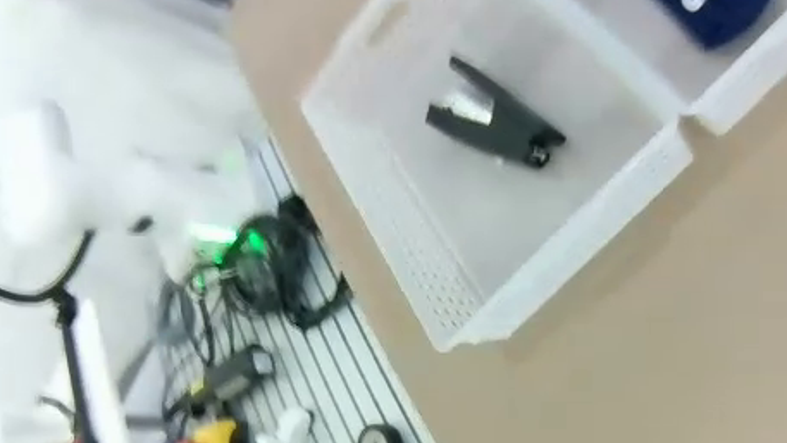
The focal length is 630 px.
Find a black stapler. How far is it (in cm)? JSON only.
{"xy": [496, 126], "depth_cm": 46.0}
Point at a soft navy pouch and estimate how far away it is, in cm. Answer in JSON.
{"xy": [715, 14], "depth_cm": 35.4}
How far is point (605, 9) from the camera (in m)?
0.447
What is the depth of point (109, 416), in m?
1.015
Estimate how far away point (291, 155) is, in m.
0.660
